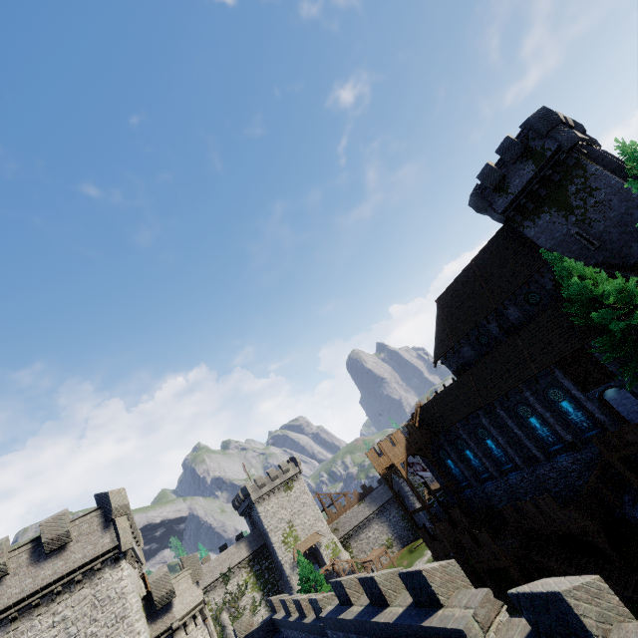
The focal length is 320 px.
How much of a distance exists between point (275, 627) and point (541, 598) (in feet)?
80.3

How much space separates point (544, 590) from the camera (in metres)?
6.36

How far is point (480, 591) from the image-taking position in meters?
8.36

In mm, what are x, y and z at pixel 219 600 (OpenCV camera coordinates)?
(-14682, 41685, 47219)

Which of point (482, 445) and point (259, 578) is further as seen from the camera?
point (259, 578)

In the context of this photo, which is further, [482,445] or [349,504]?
[349,504]

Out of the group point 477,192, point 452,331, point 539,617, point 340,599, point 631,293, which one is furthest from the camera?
point 452,331

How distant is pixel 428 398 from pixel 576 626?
3160 cm

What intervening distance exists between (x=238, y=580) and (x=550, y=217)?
62.2 m

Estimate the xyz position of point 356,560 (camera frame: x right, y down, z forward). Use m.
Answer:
(6.12, 39.60, 52.25)

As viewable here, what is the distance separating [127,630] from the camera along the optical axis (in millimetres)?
19109

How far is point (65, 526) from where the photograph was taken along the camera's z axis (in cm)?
2034

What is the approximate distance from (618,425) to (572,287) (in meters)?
11.1

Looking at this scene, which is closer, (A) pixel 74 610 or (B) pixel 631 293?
(B) pixel 631 293

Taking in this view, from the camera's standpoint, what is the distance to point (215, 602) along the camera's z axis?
4669 centimetres

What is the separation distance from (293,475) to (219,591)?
19.2 meters

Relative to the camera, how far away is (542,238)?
2523cm

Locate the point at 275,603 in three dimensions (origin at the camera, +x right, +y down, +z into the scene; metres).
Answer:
(-3.12, 20.49, 22.97)

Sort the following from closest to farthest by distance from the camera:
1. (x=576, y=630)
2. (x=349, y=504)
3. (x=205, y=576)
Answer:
(x=576, y=630), (x=205, y=576), (x=349, y=504)

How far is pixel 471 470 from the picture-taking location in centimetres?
3197

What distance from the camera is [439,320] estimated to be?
3606 centimetres

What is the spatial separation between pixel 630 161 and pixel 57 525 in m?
39.7

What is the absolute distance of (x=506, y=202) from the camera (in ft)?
85.5
